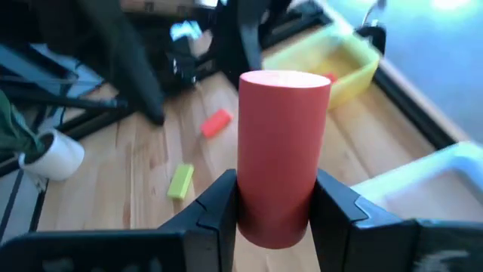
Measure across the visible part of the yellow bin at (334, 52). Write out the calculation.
True size ≈ 15.5 cm
Opposite edges: (295, 42), (368, 85)
Size in the image = sqrt((368 - 295)^2 + (85 - 42)^2) = 85 px
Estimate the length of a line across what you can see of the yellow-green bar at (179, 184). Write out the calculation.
True size ≈ 6.3 cm
Opposite edges: (175, 198), (187, 164)
Size in the image = sqrt((187 - 175)^2 + (198 - 164)^2) = 36 px
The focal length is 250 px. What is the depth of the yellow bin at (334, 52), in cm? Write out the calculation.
Depth = focal length * true size / size in the image = 250 * 15.5 / 85 = 45.6 cm
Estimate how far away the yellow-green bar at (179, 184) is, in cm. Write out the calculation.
Depth = focal length * true size / size in the image = 250 * 6.3 / 36 = 43.8 cm
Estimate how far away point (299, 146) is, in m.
0.077
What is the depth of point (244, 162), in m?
0.085
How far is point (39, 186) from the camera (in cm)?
56.7
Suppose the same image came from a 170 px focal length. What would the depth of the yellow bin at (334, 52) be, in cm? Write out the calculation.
Depth = focal length * true size / size in the image = 170 * 15.5 / 85 = 31.0 cm
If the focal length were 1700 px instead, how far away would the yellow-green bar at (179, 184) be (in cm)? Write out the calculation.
Depth = focal length * true size / size in the image = 1700 * 6.3 / 36 = 297.5 cm
